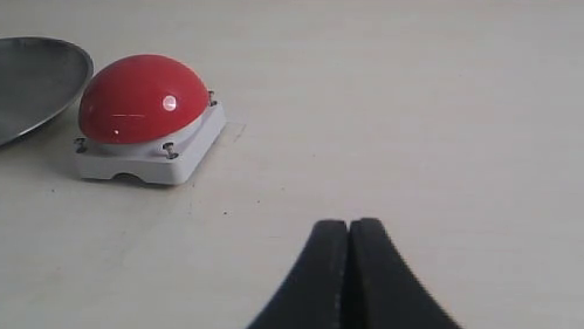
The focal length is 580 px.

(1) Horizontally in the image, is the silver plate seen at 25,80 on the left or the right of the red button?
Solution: left
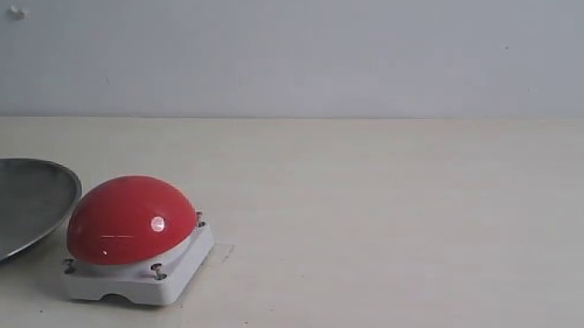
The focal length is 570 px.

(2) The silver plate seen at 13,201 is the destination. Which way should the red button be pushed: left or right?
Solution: left
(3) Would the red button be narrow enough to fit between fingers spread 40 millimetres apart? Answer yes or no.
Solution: no
